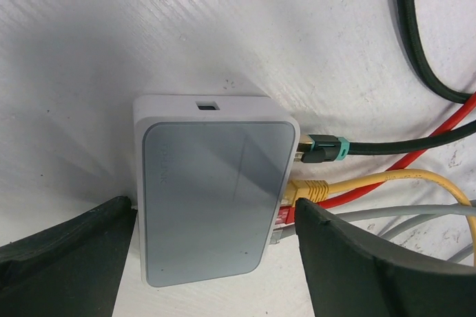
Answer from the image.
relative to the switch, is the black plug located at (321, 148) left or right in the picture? right
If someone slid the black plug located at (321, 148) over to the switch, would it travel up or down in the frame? down
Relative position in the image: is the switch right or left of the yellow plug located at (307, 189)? left
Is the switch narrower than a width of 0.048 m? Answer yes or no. No.
